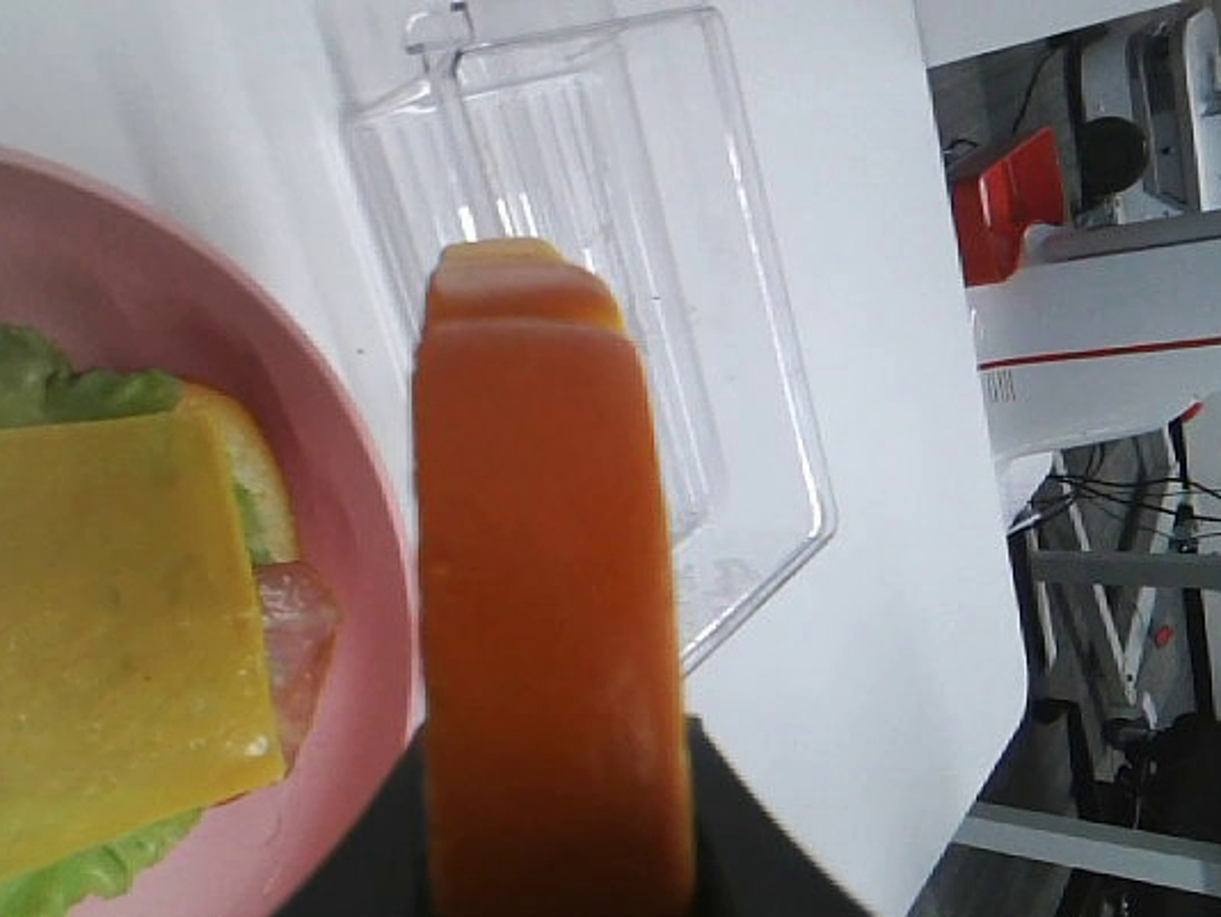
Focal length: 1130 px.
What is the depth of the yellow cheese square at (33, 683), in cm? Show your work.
Actual size ≈ 7.9 cm
Opposite edges: (6, 431), (53, 859)
Size in the image = √((53 - 6)² + (859 - 431)²) = 431 px
Distance from the camera = focal length × actual size / size in the image = 1130 × 7.9 / 431 = 20.7 cm
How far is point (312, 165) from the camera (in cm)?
30.3
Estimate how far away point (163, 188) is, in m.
0.271
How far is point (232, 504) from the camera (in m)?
0.237
